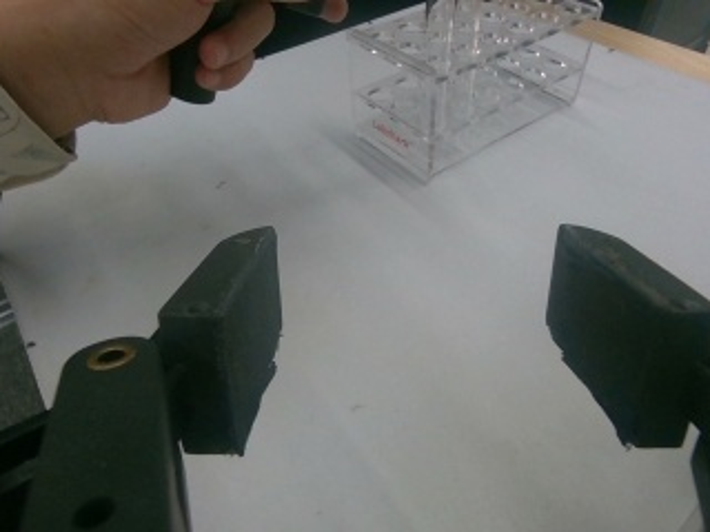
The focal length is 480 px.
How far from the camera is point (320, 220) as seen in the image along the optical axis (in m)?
0.289

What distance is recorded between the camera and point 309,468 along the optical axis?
0.190m

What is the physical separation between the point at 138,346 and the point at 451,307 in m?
0.184

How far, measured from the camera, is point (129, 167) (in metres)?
0.338

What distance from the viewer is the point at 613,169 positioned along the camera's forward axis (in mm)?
305

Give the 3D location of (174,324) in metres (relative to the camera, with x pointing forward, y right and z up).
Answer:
(0.074, -0.027, -0.009)

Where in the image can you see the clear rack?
(478,76)

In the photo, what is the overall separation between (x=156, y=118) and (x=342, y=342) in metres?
0.259

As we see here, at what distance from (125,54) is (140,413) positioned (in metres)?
0.185

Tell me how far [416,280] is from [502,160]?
0.122 meters

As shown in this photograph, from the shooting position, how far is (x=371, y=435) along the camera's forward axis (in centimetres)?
19.8

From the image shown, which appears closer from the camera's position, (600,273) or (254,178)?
(600,273)

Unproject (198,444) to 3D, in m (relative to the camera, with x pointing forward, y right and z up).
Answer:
(0.079, -0.025, -0.029)

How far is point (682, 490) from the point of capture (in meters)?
0.174

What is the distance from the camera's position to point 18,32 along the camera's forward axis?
0.619 feet

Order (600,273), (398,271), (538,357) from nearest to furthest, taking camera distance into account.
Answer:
(600,273) → (538,357) → (398,271)

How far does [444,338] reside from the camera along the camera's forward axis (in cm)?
22.7

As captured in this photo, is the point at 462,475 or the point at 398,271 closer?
the point at 462,475
